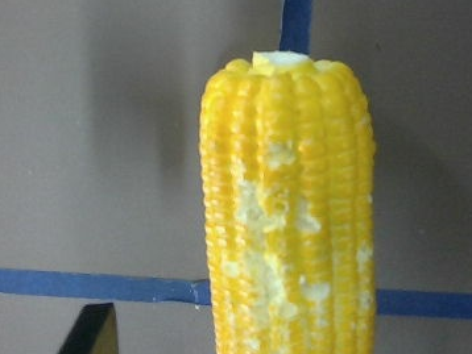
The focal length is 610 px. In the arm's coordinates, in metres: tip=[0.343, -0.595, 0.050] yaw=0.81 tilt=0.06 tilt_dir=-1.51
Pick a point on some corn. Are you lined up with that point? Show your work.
Corn: at (286, 224)
Going straight down, the gripper lands at: (298, 300)
Offset right in the image ≈ -0.003 m
Offset up in the image ≈ 0.022 m
Image right, in the arm's axes = (cos(yaw), sin(yaw)) = (cos(0.81), sin(0.81)) = (0.689, 0.724)
Image up, in the arm's axes = (-sin(yaw), cos(yaw)) = (-0.724, 0.689)
Move = offset right × image right + offset up × image up = -0.003 × (0.689, 0.724) + 0.022 × (-0.724, 0.689) = (-0.018, 0.013) m
New position = tip + move = (0.343, -0.595) + (-0.018, 0.013) = (0.325, -0.582) m
Distance to move = √((-0.018)² + 0.013²) = 0.022 m
Lined up (within 0.02 m)? 0.022 ≥ 0.02, so no
